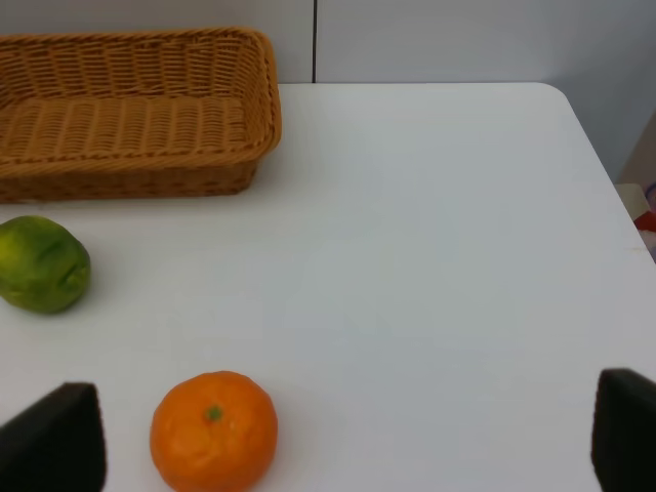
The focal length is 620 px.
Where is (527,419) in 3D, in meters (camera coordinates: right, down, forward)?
(0.130, 0.109, 0.400)

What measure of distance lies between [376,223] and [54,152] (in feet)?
0.942

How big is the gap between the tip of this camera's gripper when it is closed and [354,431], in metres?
0.284

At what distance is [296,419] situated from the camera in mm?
395

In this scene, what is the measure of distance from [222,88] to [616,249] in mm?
382

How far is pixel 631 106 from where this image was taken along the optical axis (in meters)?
0.668

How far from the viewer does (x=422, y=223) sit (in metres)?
0.516

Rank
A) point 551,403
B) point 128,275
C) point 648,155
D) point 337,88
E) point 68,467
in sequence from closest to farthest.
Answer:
point 68,467 → point 551,403 → point 128,275 → point 337,88 → point 648,155

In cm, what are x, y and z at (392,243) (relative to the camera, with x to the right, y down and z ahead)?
(5.4, -0.6, 50.1)

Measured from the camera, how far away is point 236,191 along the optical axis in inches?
20.89

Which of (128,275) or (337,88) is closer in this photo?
(128,275)

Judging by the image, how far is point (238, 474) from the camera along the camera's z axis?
0.331m

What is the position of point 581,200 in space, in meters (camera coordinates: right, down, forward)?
(0.222, -0.043, 0.540)

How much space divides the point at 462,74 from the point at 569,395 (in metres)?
0.355

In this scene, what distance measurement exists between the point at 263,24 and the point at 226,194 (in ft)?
0.572

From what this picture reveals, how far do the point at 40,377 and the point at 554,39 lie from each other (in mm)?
537

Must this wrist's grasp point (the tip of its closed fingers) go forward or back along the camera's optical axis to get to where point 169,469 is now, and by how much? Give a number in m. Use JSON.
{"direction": "forward", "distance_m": 0.211}

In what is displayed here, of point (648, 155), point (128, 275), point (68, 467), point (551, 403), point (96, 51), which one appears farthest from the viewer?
point (648, 155)

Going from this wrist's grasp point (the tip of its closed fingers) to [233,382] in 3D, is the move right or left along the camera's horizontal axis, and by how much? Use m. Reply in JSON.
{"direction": "left", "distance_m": 0.059}

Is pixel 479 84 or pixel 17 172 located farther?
pixel 479 84

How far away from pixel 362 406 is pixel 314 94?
1.156 ft

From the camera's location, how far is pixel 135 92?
597mm

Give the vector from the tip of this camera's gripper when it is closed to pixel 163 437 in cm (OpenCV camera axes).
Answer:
(-9.3, 7.1, 21.8)

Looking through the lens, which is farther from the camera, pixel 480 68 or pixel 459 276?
pixel 480 68

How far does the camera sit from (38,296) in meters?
0.417

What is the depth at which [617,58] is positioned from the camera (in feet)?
2.044

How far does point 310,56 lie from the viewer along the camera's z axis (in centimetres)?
61.4
